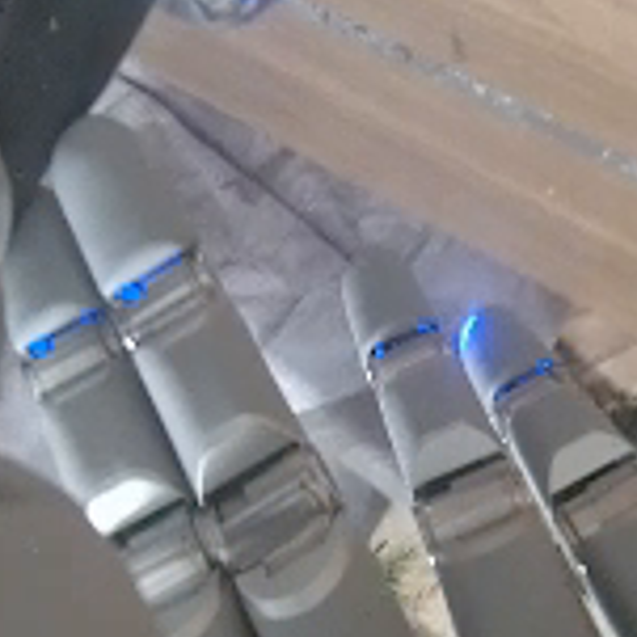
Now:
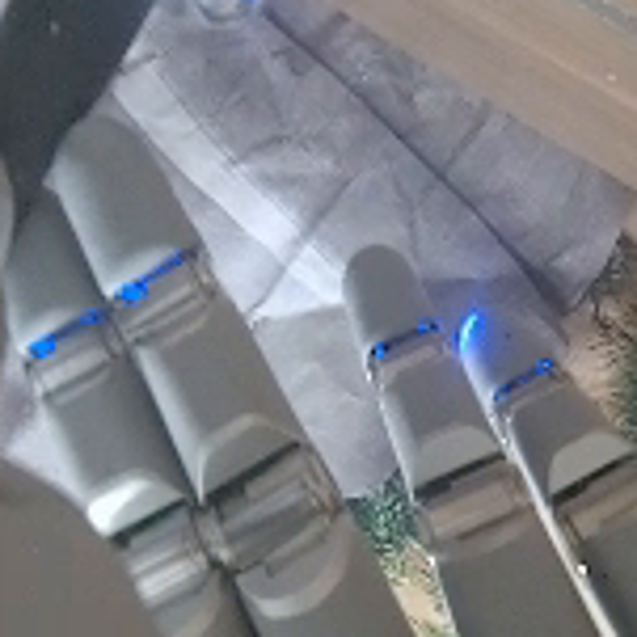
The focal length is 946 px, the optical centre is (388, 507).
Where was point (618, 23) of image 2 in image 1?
[559, 137]
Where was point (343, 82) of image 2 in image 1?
[292, 210]
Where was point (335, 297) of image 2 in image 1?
hidden
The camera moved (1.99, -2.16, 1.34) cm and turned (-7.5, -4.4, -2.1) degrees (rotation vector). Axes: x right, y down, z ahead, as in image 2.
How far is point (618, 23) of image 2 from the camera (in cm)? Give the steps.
Same point in image 1: (559, 137)
Lens distortion: small, but non-square pixels can throw off triangulation
Depth by eye ≈ 33.7 cm
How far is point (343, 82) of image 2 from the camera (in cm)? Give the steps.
Same point in image 1: (292, 210)
Lens distortion: small, but non-square pixels can throw off triangulation
Depth by eye ≈ 64.3 cm
